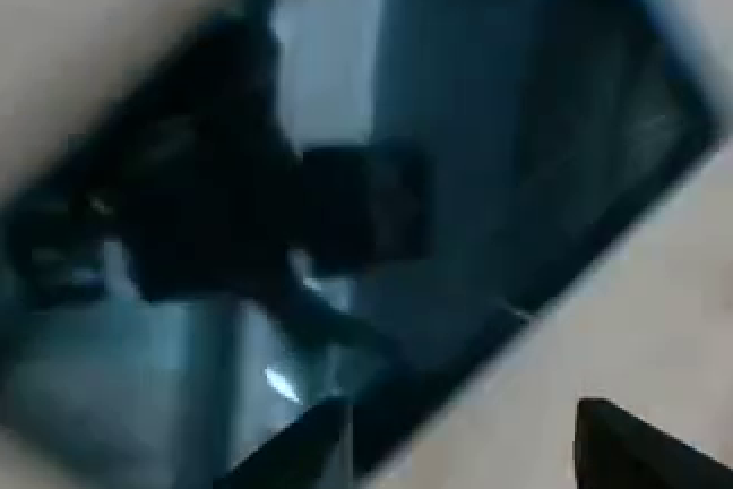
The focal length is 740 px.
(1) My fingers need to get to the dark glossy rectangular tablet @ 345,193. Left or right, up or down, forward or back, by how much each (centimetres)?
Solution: 2.7 cm left, 1.8 cm up and 8.0 cm forward from the fingertips.
